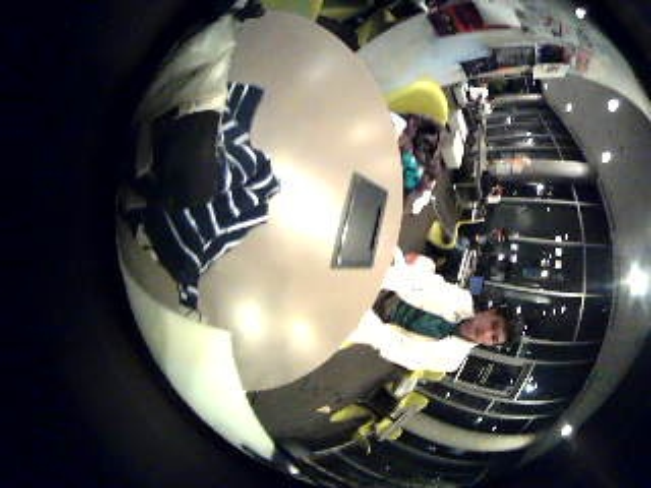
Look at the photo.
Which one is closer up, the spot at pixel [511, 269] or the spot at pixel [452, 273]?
The spot at pixel [452, 273]
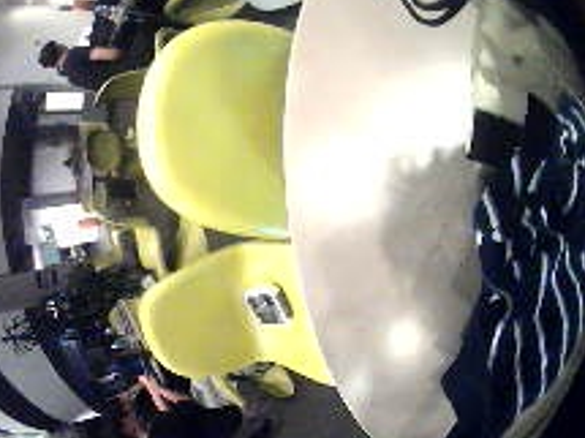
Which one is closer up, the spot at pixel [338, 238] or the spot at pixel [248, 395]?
The spot at pixel [338, 238]
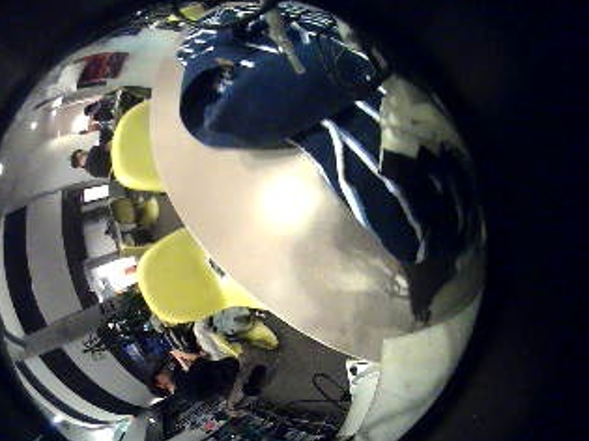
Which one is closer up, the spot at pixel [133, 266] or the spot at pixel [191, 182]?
The spot at pixel [191, 182]
